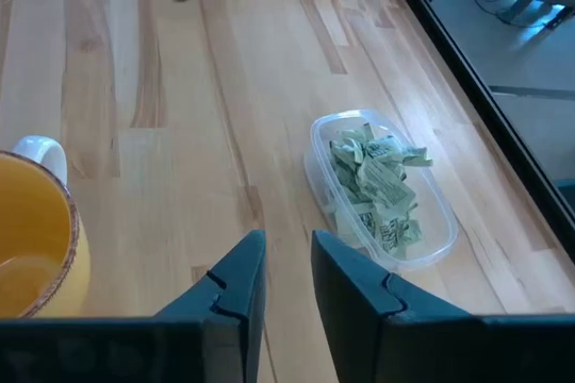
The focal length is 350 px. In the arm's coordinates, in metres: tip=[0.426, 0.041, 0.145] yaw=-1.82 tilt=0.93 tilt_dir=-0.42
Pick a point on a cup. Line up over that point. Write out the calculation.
Cup: at (7, 254)
Where the gripper would land: (226, 332)
Error right in the image ≈ -0.139 m
Error up in the image ≈ 0.034 m
Image right, in the arm's axes = (cos(yaw), sin(yaw)) = (cos(-1.82), sin(-1.82)) = (-0.247, -0.969)
Image up, in the arm's axes = (-sin(yaw), cos(yaw)) = (0.969, -0.247)
Move = error right × image right + error up × image up = -0.139 × (-0.247, -0.969) + 0.034 × (0.969, -0.247) = (0.067, 0.126) m
New position = tip + move = (0.426, 0.041) + (0.067, 0.126) = (0.493, 0.167) m
Length of the move = √(0.067² + 0.126²) = 0.143 m
Lined up before moving (within 0.02 m)? 0.143 ≥ 0.02, so no
